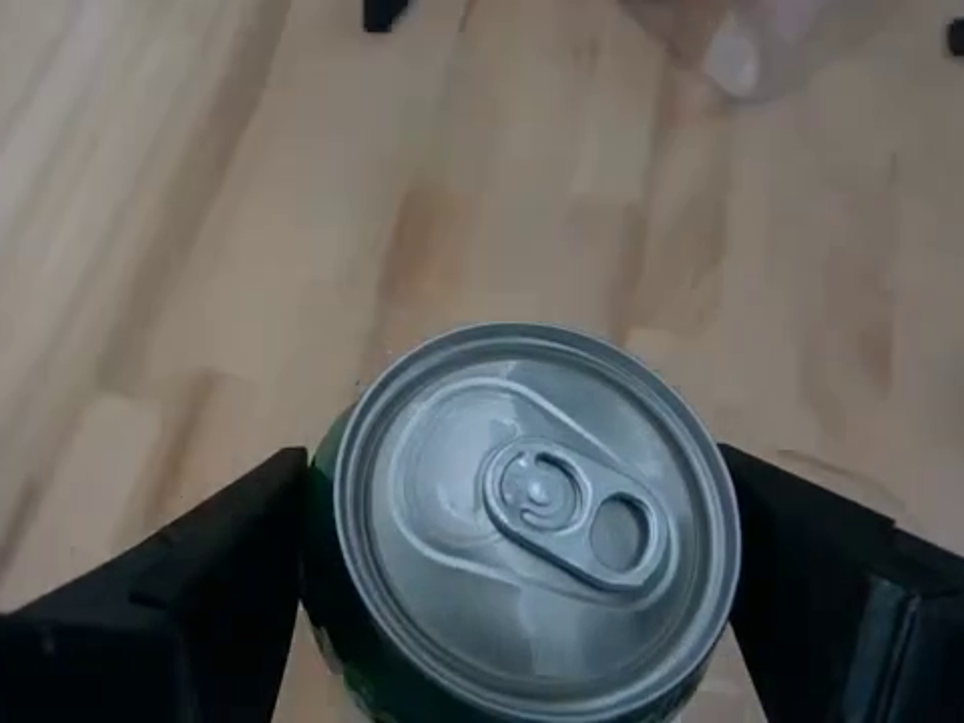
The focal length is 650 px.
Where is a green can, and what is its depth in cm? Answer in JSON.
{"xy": [525, 523], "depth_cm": 8.7}
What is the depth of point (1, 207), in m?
0.385
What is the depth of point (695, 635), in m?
0.083
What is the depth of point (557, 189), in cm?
39.0
